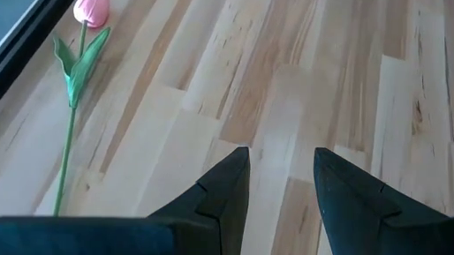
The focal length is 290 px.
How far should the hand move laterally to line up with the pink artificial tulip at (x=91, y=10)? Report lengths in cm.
left 20.8 centimeters
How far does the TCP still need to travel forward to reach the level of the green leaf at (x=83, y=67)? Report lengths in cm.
21.3 centimeters
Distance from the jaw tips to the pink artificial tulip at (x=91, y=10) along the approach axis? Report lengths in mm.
258 millimeters
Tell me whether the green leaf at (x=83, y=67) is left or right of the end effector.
left
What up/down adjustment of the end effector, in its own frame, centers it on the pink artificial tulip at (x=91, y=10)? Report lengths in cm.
up 5.5 centimeters
